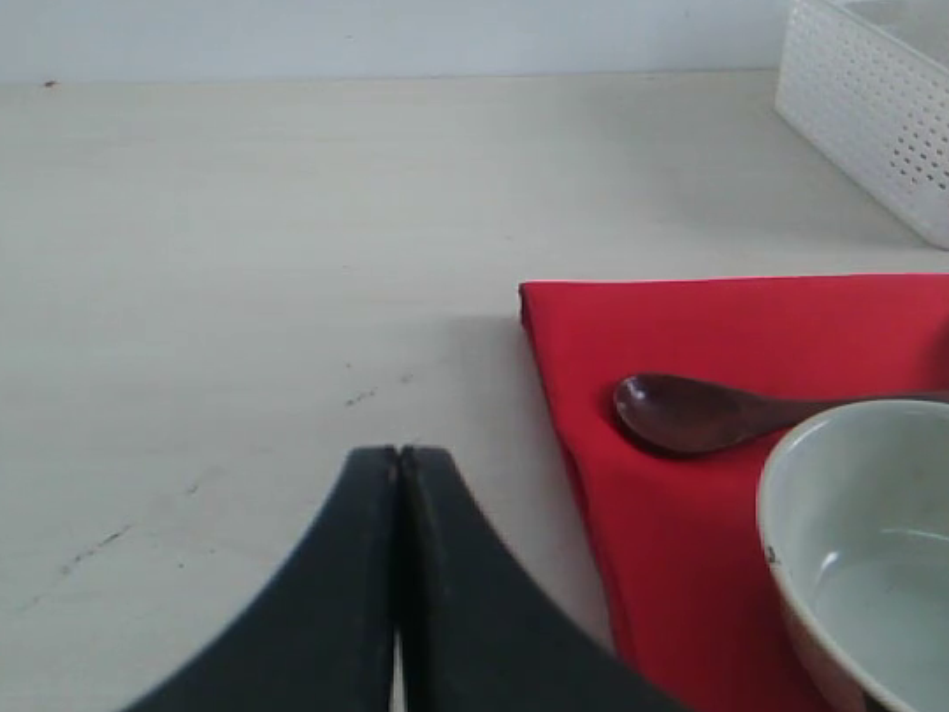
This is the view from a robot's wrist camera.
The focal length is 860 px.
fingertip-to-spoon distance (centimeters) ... 25.8
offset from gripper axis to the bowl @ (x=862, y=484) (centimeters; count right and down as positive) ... [15.3, 9.4]
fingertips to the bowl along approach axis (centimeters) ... 14.7
